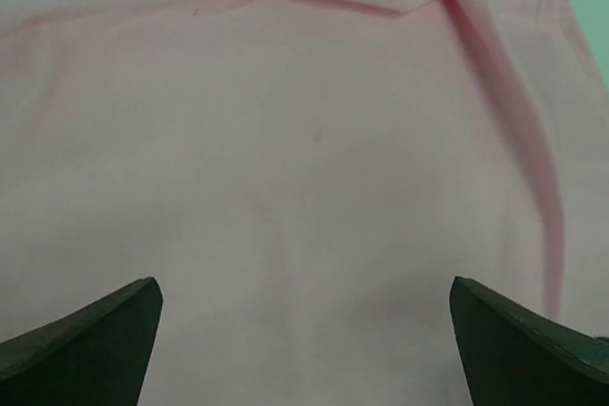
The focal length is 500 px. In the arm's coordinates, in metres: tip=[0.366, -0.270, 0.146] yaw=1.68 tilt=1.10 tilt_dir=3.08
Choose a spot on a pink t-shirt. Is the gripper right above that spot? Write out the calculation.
Pink t-shirt: pixel (304, 132)
Where the gripper would land: (228, 305)
Offset right in the image ≈ 0.045 m
Offset up in the image ≈ 0.109 m
Image right, in the arm's axes = (cos(yaw), sin(yaw)) = (cos(1.68), sin(1.68)) = (-0.109, 0.994)
Image up, in the arm's axes = (-sin(yaw), cos(yaw)) = (-0.994, -0.109)
Move = offset right * image right + offset up * image up = 0.045 * (-0.109, 0.994) + 0.109 * (-0.994, -0.109) = (-0.113, 0.033) m
Goal = tip + move = (0.366, -0.270) + (-0.113, 0.033) = (0.253, -0.237) m
Distance to move = sqrt((-0.113)^2 + 0.033^2) = 0.118 m
Lined up (within 0.02 m)? 0.118 >= 0.02, so no
